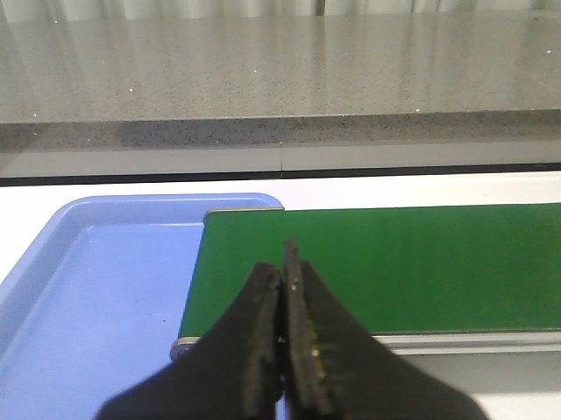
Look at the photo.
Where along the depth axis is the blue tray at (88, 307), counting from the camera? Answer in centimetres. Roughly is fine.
Somewhere near 40 centimeters.
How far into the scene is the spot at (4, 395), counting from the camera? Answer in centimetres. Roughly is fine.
Estimated at 33 centimeters.
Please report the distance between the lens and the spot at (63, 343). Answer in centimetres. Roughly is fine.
I'd say 37 centimeters.
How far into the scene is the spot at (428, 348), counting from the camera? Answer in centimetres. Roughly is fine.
I'd estimate 30 centimeters.
